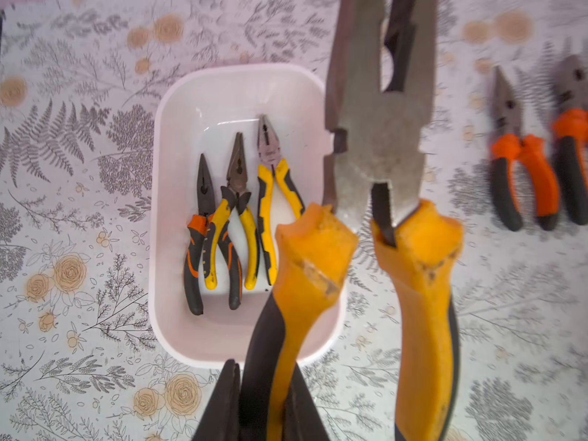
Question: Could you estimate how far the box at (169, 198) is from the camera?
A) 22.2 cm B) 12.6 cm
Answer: A)

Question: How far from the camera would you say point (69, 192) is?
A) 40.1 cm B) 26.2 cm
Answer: B)

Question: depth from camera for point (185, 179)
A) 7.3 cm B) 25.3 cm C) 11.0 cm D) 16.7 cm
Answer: B)

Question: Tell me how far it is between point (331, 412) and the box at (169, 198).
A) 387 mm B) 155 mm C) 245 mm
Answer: C)

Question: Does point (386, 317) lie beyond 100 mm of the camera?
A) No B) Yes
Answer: B)

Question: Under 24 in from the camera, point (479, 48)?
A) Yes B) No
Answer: A)

